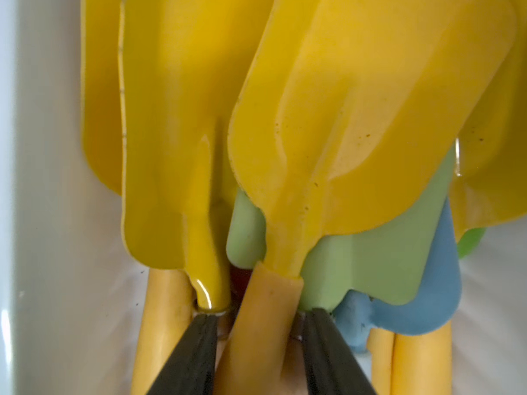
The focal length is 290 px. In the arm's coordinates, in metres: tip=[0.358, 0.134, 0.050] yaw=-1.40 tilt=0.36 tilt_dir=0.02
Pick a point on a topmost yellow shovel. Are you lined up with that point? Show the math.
Topmost yellow shovel: at (354, 108)
Spot straight below the gripper: (261, 337)
Error right in the image ~ 0.025 m
Error up in the image ~ 0.069 m
Image right, in the arm's axes = (cos(yaw), sin(yaw)) = (cos(-1.40), sin(-1.40)) = (0.170, -0.985)
Image up, in the arm's axes = (-sin(yaw), cos(yaw)) = (0.985, 0.170)
Move = error right * image right + error up * image up = 0.025 * (0.170, -0.985) + 0.069 * (0.985, 0.170) = (0.072, -0.013) m
Target = tip + move = (0.358, 0.134) + (0.072, -0.013) = (0.430, 0.121) m
Length of the move = sqrt(0.072**2 + (-0.013)**2) = 0.073 m
Lined up (within 0.02 m)? 0.073 >= 0.02, so no
